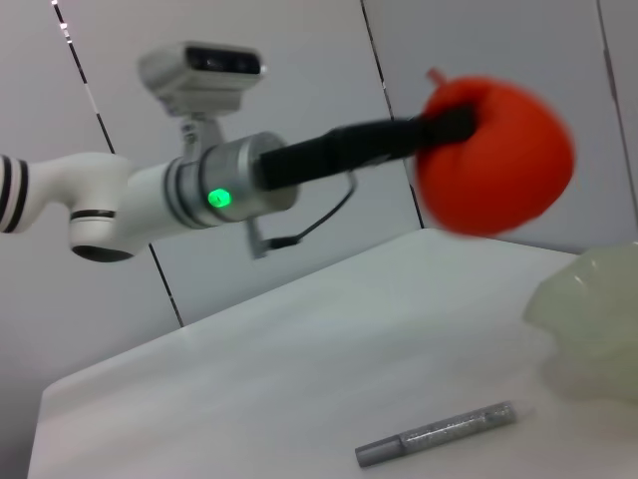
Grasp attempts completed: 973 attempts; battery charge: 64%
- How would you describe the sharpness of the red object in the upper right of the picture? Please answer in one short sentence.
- The red object appears blurred, with soft edges.
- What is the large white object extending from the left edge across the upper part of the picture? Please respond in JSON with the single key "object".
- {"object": "robot arm"}
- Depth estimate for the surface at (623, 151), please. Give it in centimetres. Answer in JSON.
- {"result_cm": 57.4}
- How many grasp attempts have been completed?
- 973 attempts
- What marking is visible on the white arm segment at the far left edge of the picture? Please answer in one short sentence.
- The segment is marked with dark bands around it.
